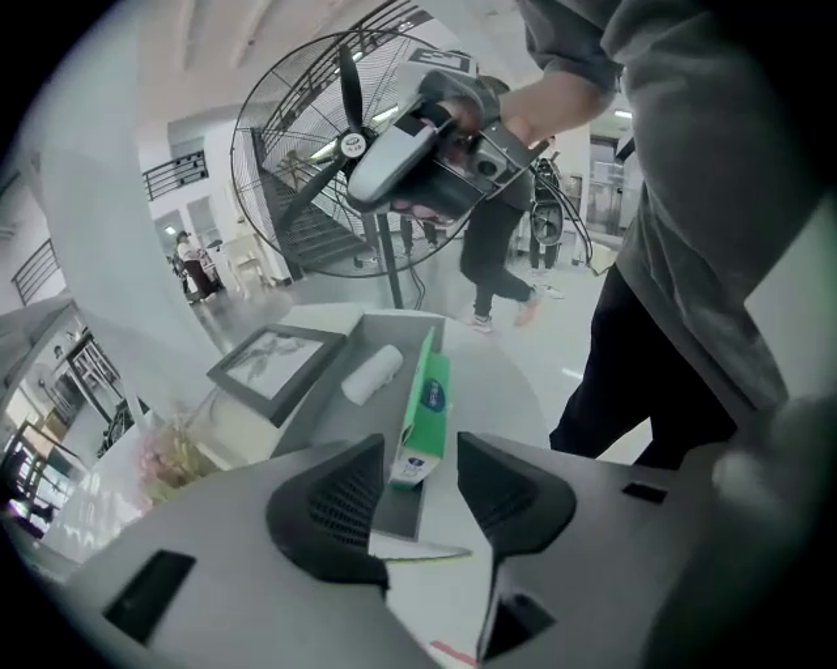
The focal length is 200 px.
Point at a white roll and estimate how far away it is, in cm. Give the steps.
Pixel: (370, 373)
Opposite edges: (345, 397), (400, 352)
Size in the image = √((400 - 345)² + (397 - 352)²) = 71 px
Real size ≈ 8.4 cm
Distance from the camera = focal length × real size / size in the image = 200 × 8.4 / 71 = 23.7 cm
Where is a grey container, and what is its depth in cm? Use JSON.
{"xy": [396, 329], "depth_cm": 28.1}
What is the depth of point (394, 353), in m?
0.247
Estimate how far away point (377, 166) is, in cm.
11.5
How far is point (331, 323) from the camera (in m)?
0.249
